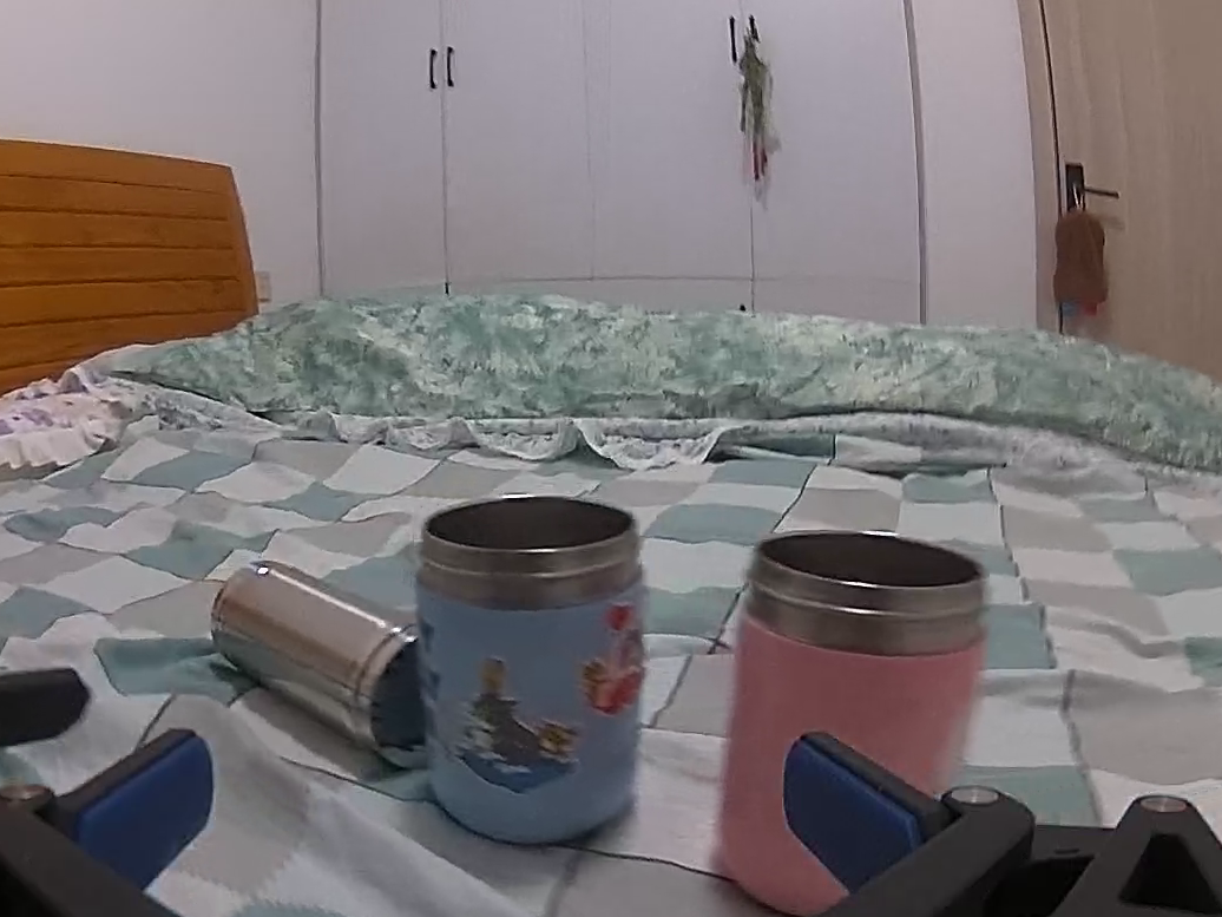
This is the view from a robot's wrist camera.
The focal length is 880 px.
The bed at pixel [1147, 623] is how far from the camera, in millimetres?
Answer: I'd say 467 millimetres.
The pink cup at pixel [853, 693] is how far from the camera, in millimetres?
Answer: I'd say 233 millimetres.
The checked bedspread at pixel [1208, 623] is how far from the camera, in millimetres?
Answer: I'd say 448 millimetres.
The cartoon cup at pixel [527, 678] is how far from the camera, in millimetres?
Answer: I'd say 288 millimetres.
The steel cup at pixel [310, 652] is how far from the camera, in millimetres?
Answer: I'd say 393 millimetres.
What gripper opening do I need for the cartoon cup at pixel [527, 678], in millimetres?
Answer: Maybe 81 millimetres.
